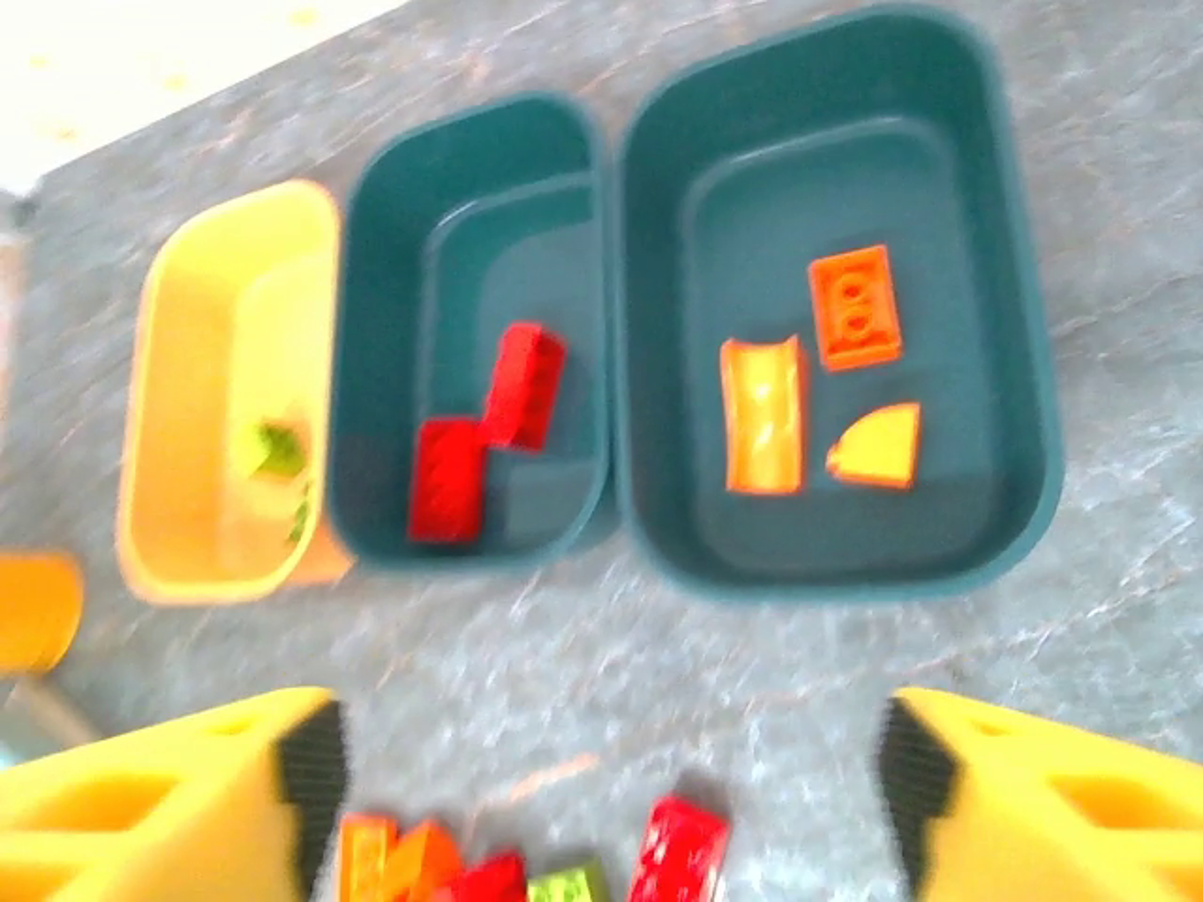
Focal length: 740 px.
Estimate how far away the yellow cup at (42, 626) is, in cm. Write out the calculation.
True span ≈ 8.6 cm
Endpoints: (42, 553), (42, 669)
Span in the image = 669 − 553 = 116 px
Depth = focal length × true span / span in the image = 740 × 8.6 / 116 = 54.9 cm
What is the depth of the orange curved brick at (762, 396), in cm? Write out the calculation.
True span ≈ 6.7 cm
Endpoints: (762, 344), (762, 493)
Span in the image = 493 − 344 = 149 px
Depth = focal length × true span / span in the image = 740 × 6.7 / 149 = 33.3 cm
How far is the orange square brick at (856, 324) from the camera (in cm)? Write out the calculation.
True span ≈ 5.1 cm
Endpoints: (845, 254), (863, 365)
Span in the image = √((863 − 845)² + (365 − 254)²) = 112 px
Depth = focal length × true span / span in the image = 740 × 5.1 / 112 = 33.7 cm
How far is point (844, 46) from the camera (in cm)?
31.8
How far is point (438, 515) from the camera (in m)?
0.399
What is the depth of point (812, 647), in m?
0.330
